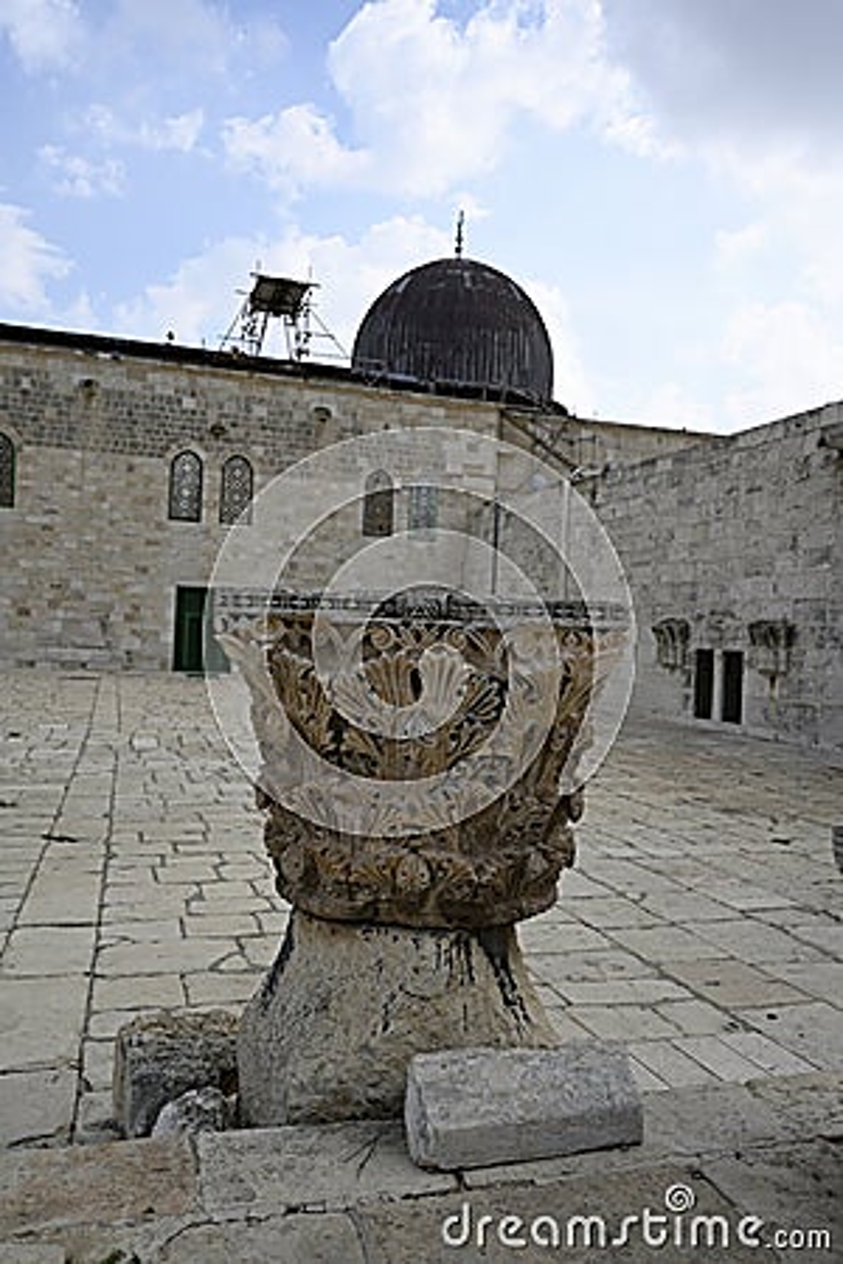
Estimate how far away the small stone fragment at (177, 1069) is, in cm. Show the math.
Opposite edges: (144, 1014), (144, 1137)
Physical size ≈ 28.2 cm
Size in pixels = 1137 - 1014 = 123 px
Focal length ≈ 1070 px
Distance = focal length × physical size / size in pixels = 1070 × 28.2 / 123 = 245.3 cm
